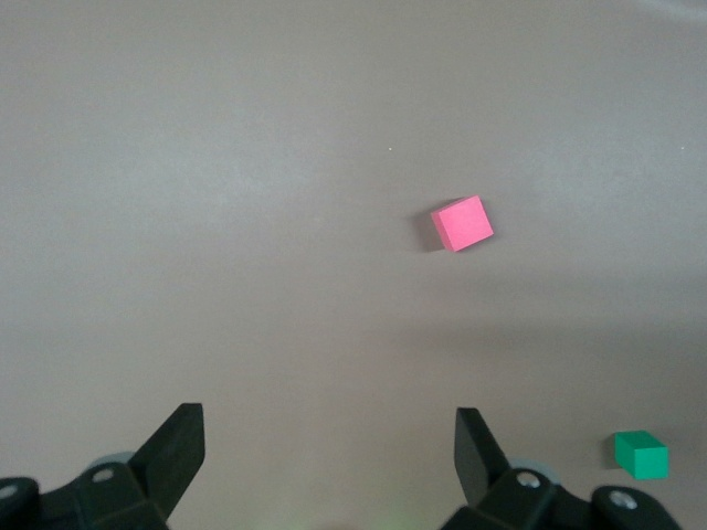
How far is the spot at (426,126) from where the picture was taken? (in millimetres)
626 mm.

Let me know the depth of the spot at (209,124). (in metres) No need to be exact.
0.63 m.

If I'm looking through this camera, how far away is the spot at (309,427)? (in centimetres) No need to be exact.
68 cm.

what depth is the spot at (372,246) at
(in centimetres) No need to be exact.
65 cm.

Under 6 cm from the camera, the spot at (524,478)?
No.

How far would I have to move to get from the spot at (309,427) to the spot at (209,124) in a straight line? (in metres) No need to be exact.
0.49 m.

